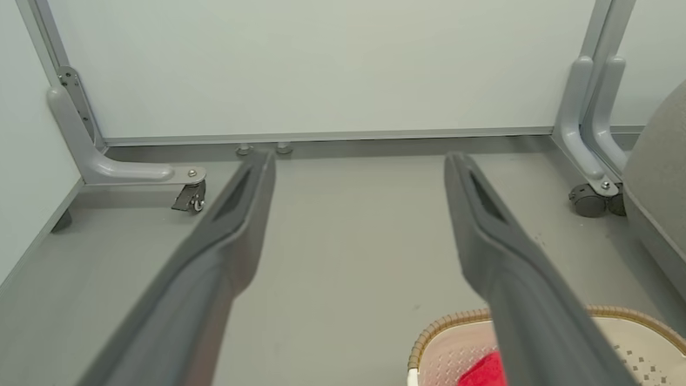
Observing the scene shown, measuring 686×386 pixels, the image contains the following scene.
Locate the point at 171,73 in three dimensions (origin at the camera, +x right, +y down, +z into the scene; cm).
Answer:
(-33.9, -23.7, 83.3)

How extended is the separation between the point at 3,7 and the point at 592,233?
1.05 m

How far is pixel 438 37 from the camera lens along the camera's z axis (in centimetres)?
79.8

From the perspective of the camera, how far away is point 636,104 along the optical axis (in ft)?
2.97

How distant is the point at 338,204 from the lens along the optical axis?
2.888ft

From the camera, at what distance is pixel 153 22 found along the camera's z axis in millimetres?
771

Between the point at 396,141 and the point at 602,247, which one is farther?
the point at 396,141

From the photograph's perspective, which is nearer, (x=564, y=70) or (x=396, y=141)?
(x=564, y=70)

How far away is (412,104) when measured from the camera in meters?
0.89

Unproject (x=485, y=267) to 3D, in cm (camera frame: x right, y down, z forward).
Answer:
(3.1, 1.6, 9.3)

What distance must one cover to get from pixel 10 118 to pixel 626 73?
1.12 m

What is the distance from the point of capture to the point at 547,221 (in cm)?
82.5

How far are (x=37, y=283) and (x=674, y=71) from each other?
1.30 meters

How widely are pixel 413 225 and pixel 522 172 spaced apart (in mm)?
313

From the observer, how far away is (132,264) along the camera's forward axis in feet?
2.51

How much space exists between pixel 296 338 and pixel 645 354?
0.45 metres

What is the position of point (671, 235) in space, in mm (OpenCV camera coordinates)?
(474, 62, 598)

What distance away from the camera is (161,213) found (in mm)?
869

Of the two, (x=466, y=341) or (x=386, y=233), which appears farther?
(x=386, y=233)

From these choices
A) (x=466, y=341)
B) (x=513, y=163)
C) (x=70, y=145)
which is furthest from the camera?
(x=513, y=163)

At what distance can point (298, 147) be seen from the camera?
103.9 cm

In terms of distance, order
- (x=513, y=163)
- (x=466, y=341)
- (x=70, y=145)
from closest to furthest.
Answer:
(x=466, y=341) → (x=70, y=145) → (x=513, y=163)

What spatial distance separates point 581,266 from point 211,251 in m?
0.80
